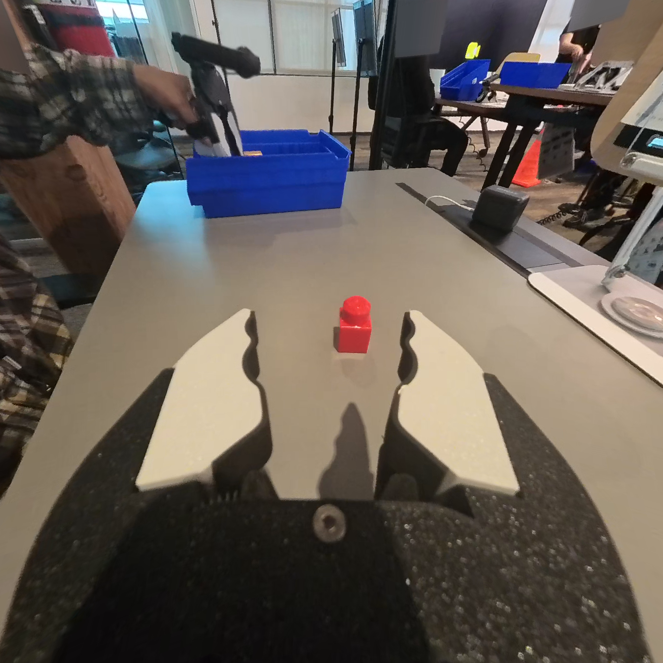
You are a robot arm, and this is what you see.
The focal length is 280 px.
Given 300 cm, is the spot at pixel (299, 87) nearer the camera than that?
no
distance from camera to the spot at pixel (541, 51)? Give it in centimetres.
451.8
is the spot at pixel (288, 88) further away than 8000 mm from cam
no
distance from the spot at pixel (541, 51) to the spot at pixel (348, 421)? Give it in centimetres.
715.0
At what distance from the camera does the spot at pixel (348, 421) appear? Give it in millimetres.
241
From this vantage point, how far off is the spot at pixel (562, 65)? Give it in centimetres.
150.6
